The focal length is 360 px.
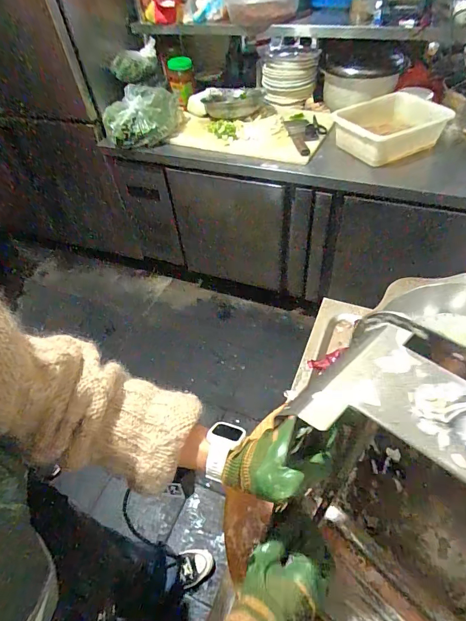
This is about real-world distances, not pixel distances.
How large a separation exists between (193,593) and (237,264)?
121.6cm

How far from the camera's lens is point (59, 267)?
183.3 centimetres

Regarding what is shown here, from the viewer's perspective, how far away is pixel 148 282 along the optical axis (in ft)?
6.03

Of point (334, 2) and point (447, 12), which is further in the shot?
point (334, 2)

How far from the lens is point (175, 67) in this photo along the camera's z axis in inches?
54.96

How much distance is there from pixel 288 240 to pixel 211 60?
79.0cm

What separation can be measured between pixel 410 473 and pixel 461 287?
41.4cm

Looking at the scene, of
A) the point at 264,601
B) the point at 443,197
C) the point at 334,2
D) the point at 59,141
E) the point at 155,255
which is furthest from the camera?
the point at 155,255

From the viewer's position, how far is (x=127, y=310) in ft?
6.02

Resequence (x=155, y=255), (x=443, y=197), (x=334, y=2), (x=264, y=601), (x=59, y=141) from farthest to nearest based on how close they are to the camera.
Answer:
1. (x=155, y=255)
2. (x=59, y=141)
3. (x=334, y=2)
4. (x=443, y=197)
5. (x=264, y=601)

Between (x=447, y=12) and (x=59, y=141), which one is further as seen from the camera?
(x=59, y=141)

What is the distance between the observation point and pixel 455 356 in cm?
28.2

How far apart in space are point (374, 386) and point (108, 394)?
26.6cm

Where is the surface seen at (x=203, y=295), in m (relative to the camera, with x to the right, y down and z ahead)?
(-0.145, -0.073, 1.797)

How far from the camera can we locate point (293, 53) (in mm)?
1413

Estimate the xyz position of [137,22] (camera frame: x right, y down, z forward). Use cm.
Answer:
(-38.7, -116.4, 147.1)

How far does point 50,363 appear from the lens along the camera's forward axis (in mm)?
359

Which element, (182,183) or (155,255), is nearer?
(182,183)

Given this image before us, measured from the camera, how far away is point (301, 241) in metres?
1.43

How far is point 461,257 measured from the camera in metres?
1.24

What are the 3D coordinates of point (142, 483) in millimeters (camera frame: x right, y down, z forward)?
(-97, 184, 389)

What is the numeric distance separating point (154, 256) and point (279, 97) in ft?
2.85

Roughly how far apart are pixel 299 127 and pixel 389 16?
41.7cm
